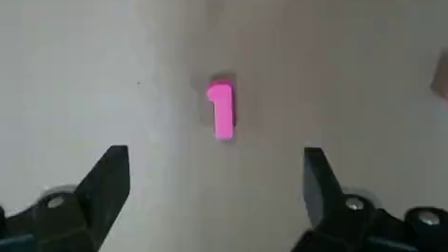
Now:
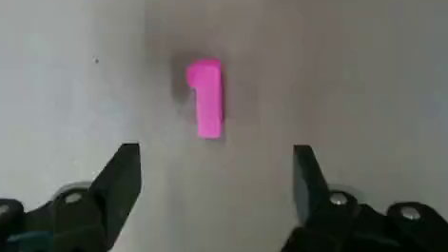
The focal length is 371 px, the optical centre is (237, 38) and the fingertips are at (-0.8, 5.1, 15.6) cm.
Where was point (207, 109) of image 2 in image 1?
[222, 117]
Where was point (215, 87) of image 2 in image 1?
[229, 99]
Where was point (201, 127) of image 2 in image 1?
[217, 132]
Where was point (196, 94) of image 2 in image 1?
[214, 105]
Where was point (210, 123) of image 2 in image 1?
[224, 128]
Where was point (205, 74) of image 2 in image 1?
[221, 90]
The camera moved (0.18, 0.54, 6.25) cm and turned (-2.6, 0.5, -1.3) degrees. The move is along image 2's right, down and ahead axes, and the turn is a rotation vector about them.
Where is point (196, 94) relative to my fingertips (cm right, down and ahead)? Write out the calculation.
Match in image 1: (214, 105)
Lens distortion: small
Without the rotation = (214, 105) rotated by (2.6, -0.5, 1.3) degrees = (210, 87)
Disparity in x = 210 - 196 = 14 px
Pixels from centre = 210 - 237 = -27 px
Depth = (focal length · move right - pixels from centre · move ahead) / disparity = (371 · 0.18 - (-27) · 6.25) / 14 = (66.78 - (-168.75)) / 14 = 235.53 / 14 = 16.8 cm
Right of the camera = (x - centre x) · depth / focal length = (196 - 237) · 16.8 / 371 = -1.9 cm
Down from the camera = (y - centre y) · depth / focal length = (94 - 38) · 16.8 / 371 = 2.5 cm
From the fingertips = (right, down, depth) - fingertips = (-1.9, 2.5, 16.8) - (-0.8, 5.1, 15.6) = (-1.1, -2.6, 1.2) cm
Would the fingertips close on that exact spot? no
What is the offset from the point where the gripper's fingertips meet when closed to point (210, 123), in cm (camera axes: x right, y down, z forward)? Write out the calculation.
Match in image 1: (224, 128)
Lens distortion: small
Without the rotation = (224, 128) rotated by (2.6, -0.5, 1.3) degrees = (219, 110)
Disparity in y = 110 - 123 = -13 px
Pixels from centre = 110 - 38 = 72 px
Depth = (focal length · move down - pixels from centre · move ahead) / disparity = (371 · 0.54 - 72 · 6.25) / (-13) = (200.34 - 450) / (-13) = -249.66 / (-13) = 19.2 cm
Right of the camera = (x - centre x) · depth / focal length = (210 - 237) · 19.2 / 371 = -1.4 cm
Down from the camera = (y - centre y) · depth / focal length = (123 - 38) · 19.2 / 371 = 4.4 cm
From the fingertips = (right, down, depth) - fingertips = (-1.4, 4.4, 19.2) - (-0.8, 5.1, 15.6) = (-0.6, -0.7, 3.6) cm
Would the fingertips close on that exact spot? no
